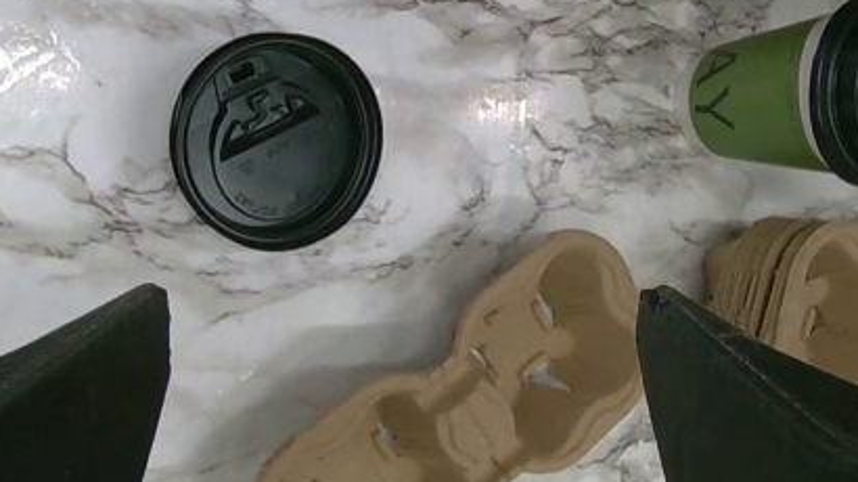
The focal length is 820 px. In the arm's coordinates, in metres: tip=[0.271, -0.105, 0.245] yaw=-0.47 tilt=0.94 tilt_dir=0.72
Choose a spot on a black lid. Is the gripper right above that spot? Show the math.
Black lid: at (277, 120)
Where the gripper would land: (182, 232)
Error right in the image ≈ 0.035 m
Error up in the image ≈ 0.048 m
Image right, in the arm's axes = (cos(yaw), sin(yaw)) = (cos(-0.47), sin(-0.47)) = (0.892, -0.453)
Image up, in the arm's axes = (-sin(yaw), cos(yaw)) = (0.453, 0.892)
Move = error right × image right + error up × image up = 0.035 × (0.892, -0.453) + 0.048 × (0.453, 0.892) = (0.053, 0.027) m
Target = tip + move = (0.271, -0.105) + (0.053, 0.027) = (0.324, -0.078) m
Distance to move = √(0.053² + 0.027²) = 0.059 m
Lined up (within 0.02 m)? 0.059 ≥ 0.02, so no
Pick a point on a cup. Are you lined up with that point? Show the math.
Cup: at (854, 93)
Where the gripper would land: (182, 232)
Error right in the image ≈ 0.267 m
Error up in the image ≈ 0.059 m
Image right, in the arm's axes = (cos(yaw), sin(yaw)) = (cos(-0.47), sin(-0.47)) = (0.892, -0.453)
Image up, in the arm's axes = (-sin(yaw), cos(yaw)) = (0.453, 0.892)
Move = error right × image right + error up × image up = 0.267 × (0.892, -0.453) + 0.059 × (0.453, 0.892) = (0.265, -0.068) m
Target = tip + move = (0.271, -0.105) + (0.265, -0.068) = (0.536, -0.173) m
Distance to move = √(0.265² + (-0.068)²) = 0.274 m
Lined up (within 0.02 m)? 0.274 ≥ 0.02, so no
